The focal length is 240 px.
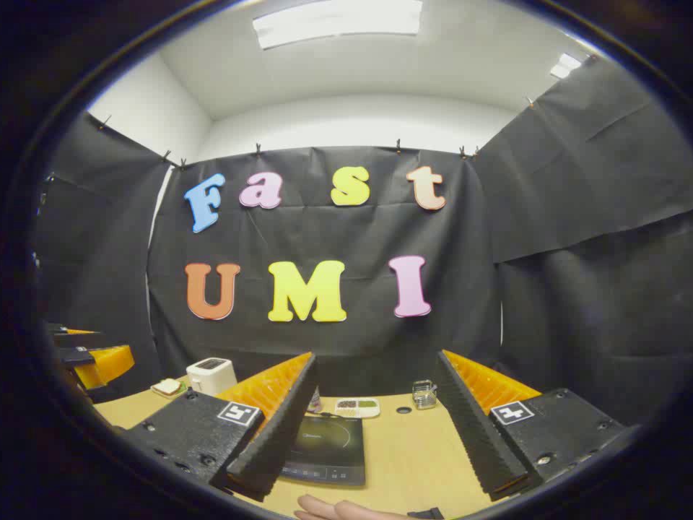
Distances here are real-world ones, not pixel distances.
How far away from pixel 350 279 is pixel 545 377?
98.2 cm

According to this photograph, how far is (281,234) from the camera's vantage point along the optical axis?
1113 mm

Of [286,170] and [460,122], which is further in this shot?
[460,122]

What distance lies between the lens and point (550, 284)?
585 mm

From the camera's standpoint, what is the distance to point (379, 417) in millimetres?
605

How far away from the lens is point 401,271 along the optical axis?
1016 millimetres

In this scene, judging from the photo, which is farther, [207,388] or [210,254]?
[210,254]

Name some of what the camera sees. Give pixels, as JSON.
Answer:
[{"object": "induction cooktop", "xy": [328, 449]}]

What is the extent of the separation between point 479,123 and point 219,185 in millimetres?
2516

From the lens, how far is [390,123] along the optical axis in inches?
69.46

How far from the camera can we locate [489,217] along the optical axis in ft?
3.220

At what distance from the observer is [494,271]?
932 millimetres

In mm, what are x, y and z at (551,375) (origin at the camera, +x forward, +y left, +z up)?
(478, -728, -484)

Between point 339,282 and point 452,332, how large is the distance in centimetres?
57.8

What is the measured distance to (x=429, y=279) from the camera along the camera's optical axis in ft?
3.214

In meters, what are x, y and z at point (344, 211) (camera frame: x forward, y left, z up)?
(1.151, 0.012, 0.274)

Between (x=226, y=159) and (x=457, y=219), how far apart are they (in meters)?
1.482

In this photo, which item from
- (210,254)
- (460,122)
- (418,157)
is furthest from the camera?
(460,122)
